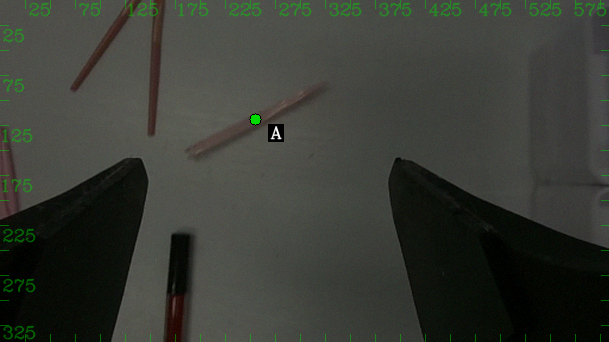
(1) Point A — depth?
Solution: about 33.0 cm
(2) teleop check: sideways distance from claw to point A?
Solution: left by 0.8 cm
